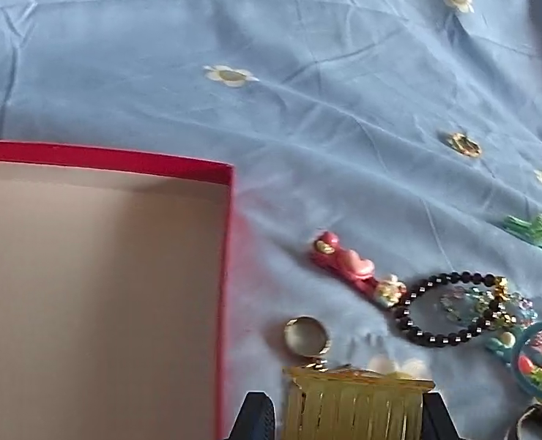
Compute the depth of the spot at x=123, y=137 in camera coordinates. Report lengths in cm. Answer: around 29.5 centimeters
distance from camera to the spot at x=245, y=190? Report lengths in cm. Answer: around 28.9 centimeters
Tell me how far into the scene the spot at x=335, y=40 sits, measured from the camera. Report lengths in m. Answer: around 0.458 meters
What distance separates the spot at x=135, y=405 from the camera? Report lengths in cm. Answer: around 17.5 centimeters
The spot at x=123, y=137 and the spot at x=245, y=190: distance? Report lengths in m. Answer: around 0.094 meters
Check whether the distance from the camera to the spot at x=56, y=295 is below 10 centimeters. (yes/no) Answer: no
